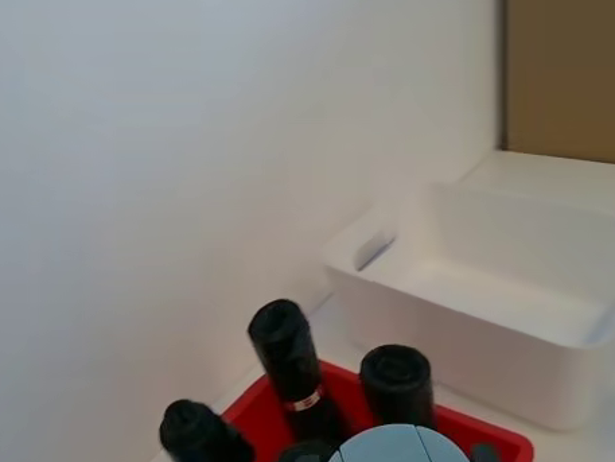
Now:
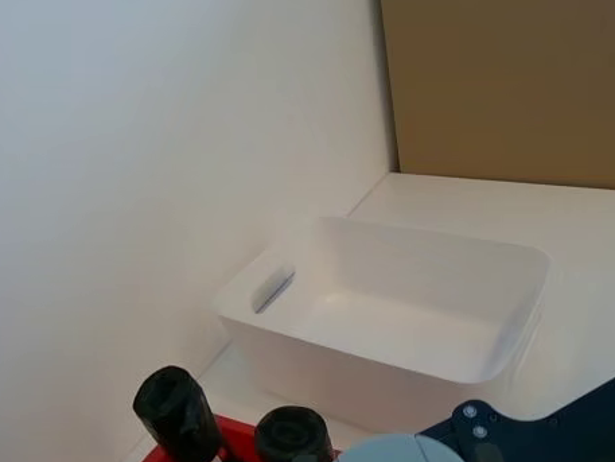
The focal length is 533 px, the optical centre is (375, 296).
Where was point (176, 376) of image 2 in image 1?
[288, 309]
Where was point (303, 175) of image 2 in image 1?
[412, 143]
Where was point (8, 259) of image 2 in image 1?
[147, 189]
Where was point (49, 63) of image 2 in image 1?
[197, 10]
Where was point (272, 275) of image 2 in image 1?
[376, 234]
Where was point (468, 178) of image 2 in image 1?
[580, 159]
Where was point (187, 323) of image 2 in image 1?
[292, 273]
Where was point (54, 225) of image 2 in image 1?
[187, 163]
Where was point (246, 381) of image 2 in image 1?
[342, 335]
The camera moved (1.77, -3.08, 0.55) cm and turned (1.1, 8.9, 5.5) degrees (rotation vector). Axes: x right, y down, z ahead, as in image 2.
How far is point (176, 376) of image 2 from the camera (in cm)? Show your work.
Match in image 1: (288, 309)
Lens distortion: small
Without the rotation = (288, 309) rotated by (-1.1, -8.9, -5.5) degrees = (202, 333)
Disparity in y = 333 - 376 = -43 px
Pixels from centre = 333 - 296 = 37 px
Depth = (focal length × move down - pixels from centre × move ahead) / disparity = (533 × (-3.08) - 37 × 0.55) / (-43) = (-1641.64 - 20.35) / (-43) = -1661.99 / (-43) = 38.7 cm
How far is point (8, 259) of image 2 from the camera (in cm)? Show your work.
Match in image 1: (147, 189)
Lens distortion: small
Without the rotation = (147, 189) rotated by (-1.1, -8.9, -5.5) degrees = (32, 219)
Disparity in y = 219 - 259 = -40 px
Pixels from centre = 219 - 296 = -77 px
Depth = (focal length × move down - pixels from centre × move ahead) / disparity = (533 × (-3.08) - (-77) × 0.55) / (-40) = (-1641.64 - (-42.35)) / (-40) = -1599.29 / (-40) = 40.0 cm
